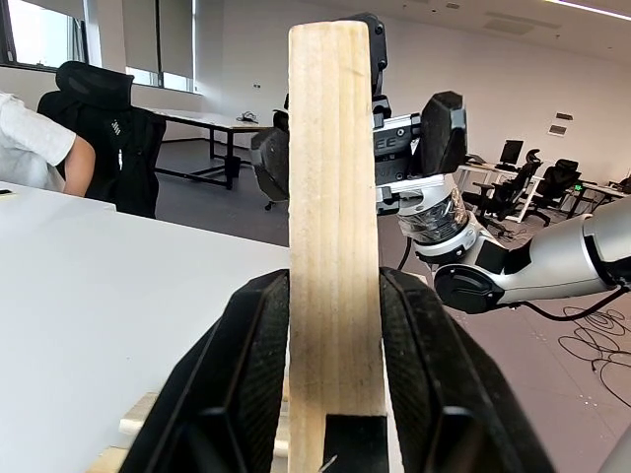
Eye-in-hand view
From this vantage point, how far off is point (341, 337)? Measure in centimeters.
9.0 cm

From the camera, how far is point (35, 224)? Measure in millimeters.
584 mm

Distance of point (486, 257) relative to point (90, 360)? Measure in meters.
0.459 m

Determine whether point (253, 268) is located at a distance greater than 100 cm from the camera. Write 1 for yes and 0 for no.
0

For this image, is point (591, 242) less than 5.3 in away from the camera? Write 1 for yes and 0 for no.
0

